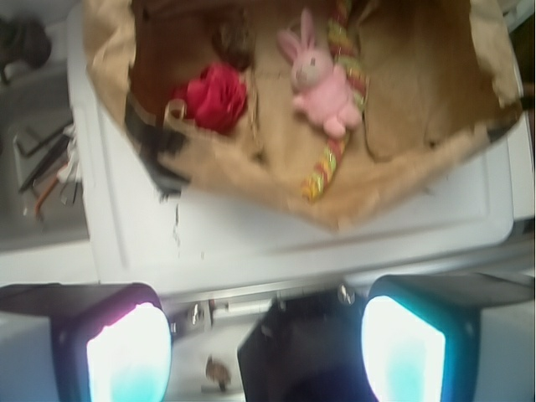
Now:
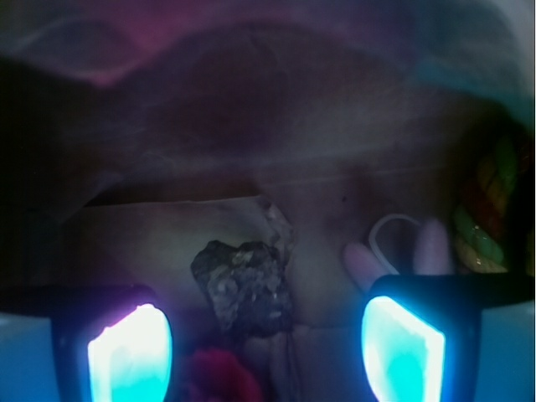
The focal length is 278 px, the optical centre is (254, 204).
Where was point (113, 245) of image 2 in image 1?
[184, 35]
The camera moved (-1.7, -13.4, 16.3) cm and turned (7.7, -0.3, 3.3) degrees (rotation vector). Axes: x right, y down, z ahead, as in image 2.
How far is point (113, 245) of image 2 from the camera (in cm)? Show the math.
In image 1: (184, 35)
Lens distortion: too large to triangulate
Depth by eye ≈ 10.5 cm
